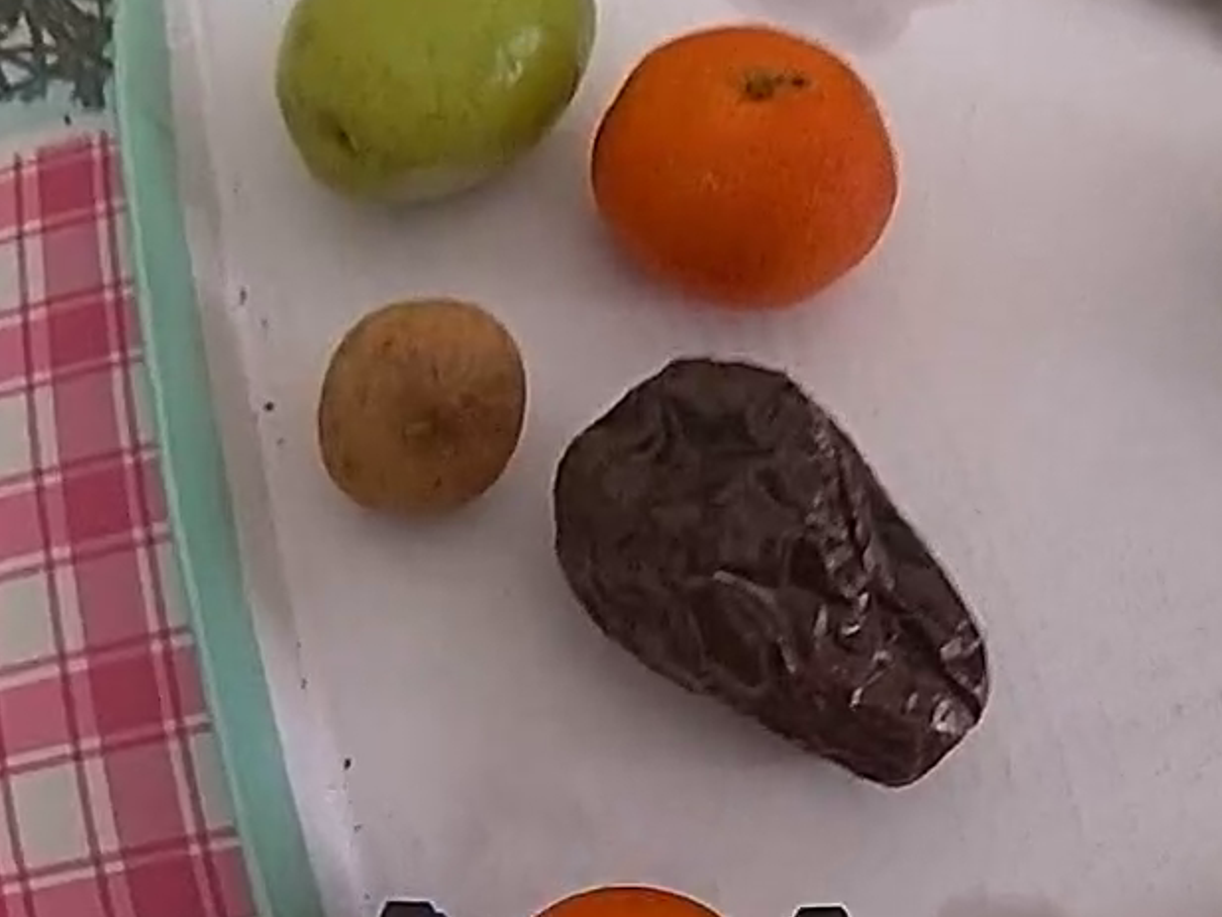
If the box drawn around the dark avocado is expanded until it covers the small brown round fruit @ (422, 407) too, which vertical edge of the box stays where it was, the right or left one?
right
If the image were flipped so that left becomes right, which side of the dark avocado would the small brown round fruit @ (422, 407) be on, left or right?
right
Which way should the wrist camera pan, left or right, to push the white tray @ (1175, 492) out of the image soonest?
left
